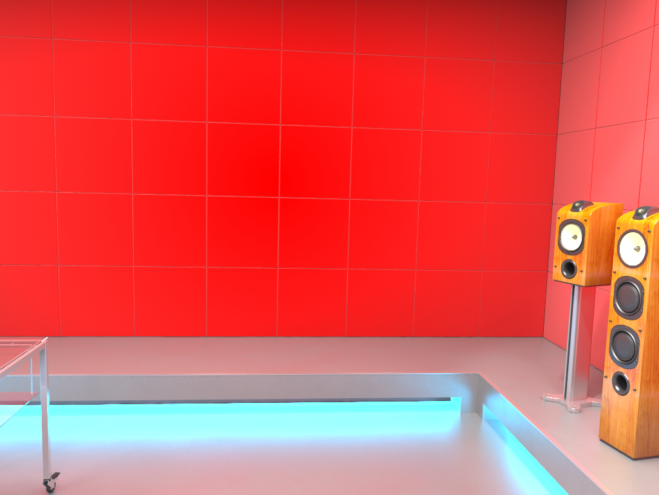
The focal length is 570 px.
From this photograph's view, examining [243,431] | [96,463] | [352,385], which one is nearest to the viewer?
[96,463]

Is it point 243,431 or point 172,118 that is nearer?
point 243,431

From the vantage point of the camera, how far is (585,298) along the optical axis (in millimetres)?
2906

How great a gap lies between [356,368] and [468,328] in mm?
1172

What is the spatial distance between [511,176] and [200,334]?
2.51 meters

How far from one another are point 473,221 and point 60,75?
3.00m

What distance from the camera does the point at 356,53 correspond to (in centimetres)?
394

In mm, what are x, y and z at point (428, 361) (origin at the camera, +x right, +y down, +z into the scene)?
(634, 724, 3639)

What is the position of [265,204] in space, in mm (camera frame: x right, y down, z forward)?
(-448, -300, 3995)

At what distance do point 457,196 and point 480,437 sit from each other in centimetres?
173

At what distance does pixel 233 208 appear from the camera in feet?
13.1

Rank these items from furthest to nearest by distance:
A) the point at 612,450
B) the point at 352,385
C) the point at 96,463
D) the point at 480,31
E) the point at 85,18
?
the point at 480,31 → the point at 85,18 → the point at 352,385 → the point at 96,463 → the point at 612,450

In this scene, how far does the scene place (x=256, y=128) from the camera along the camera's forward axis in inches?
155

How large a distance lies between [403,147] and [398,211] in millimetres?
447

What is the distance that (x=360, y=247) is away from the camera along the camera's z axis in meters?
4.09

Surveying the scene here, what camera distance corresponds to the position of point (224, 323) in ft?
13.3

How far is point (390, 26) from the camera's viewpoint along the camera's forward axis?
12.9ft

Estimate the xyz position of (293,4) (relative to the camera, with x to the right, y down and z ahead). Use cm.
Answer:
(-24, -164, 386)

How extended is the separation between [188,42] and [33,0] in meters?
1.01

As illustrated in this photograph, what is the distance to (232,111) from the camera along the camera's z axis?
3902mm

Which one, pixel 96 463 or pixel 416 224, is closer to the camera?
pixel 96 463

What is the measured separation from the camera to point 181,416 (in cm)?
330

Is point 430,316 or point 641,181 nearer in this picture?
point 641,181
